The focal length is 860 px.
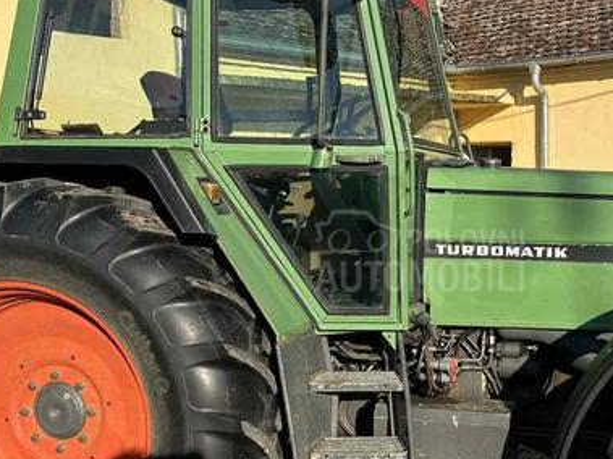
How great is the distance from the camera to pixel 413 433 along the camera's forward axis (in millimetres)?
2798

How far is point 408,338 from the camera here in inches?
118

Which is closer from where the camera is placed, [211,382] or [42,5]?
[211,382]

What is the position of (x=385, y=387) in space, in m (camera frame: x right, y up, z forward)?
(0.26, -0.51, 2.74)

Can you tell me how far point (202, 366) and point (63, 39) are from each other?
1.36 meters

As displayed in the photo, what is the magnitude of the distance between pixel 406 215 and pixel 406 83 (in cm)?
50

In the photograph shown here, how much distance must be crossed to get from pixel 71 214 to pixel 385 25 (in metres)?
1.17

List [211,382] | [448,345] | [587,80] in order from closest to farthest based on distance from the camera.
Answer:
1. [211,382]
2. [448,345]
3. [587,80]

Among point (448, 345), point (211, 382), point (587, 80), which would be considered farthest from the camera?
point (587, 80)

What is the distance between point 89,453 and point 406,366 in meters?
1.06

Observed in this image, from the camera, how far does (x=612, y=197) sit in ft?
9.13

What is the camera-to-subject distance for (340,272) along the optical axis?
9.42 feet

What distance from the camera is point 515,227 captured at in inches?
113

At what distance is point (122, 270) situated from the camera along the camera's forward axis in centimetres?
260

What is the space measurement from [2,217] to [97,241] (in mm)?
319

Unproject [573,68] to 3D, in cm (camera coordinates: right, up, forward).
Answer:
(349, 211, 1093)

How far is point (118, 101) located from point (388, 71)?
0.96 m

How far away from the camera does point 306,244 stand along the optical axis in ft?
9.49

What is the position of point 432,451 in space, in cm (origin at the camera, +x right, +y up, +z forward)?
(42, -74, 280)

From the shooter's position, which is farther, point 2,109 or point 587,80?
point 587,80

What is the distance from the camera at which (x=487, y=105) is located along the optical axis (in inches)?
460

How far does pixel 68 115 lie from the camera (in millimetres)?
3164
